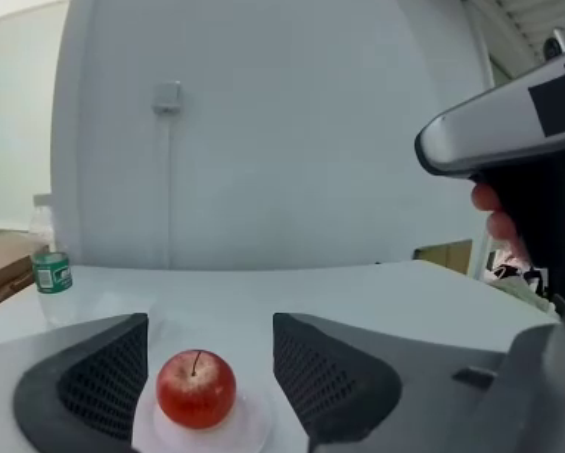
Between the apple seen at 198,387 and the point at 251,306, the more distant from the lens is the point at 251,306.
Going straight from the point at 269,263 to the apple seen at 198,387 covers 56.8cm.
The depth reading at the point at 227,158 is 62.6cm.
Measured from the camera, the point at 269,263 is 73.5cm away.
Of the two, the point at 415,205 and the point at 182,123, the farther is the point at 415,205.
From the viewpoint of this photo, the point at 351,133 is 77.6cm away.
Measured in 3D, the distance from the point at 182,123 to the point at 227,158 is 17.3cm.
